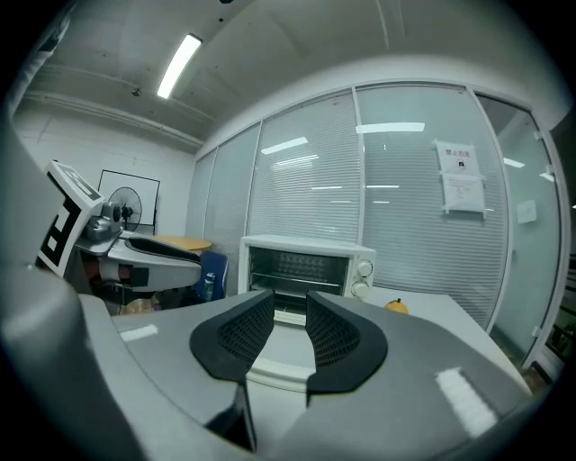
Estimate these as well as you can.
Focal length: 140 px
### Estimate depth: the oven at pixel (x=306, y=264). A rough figure will do. Don't use digits.
six hundred ten millimetres

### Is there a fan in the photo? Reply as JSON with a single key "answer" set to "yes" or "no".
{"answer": "yes"}

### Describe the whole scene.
A gripper with two black fingers points towards a white toaster oven on a pale table. Behind it are glass partitions with blinds and a paper notice taped up on the right. On the left are a fan, a blue chair and a black-framed whiteboard near a white wall.

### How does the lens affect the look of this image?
It is a very wide fisheye view, with curved lines and dark corners.

### Which is farther out, pixel (x=405, y=274) or pixel (x=216, y=162)?
pixel (x=216, y=162)

### Tell me: pixel (x=177, y=275) or pixel (x=256, y=210), which is nearer the camera?
pixel (x=177, y=275)

